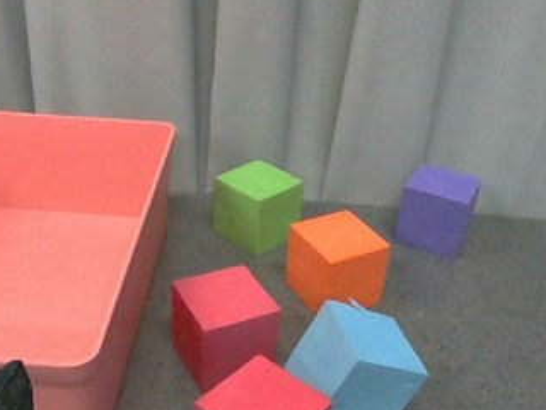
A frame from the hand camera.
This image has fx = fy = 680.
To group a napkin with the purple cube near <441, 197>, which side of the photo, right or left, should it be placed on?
Right.
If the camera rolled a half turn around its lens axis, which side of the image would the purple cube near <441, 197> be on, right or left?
Left.
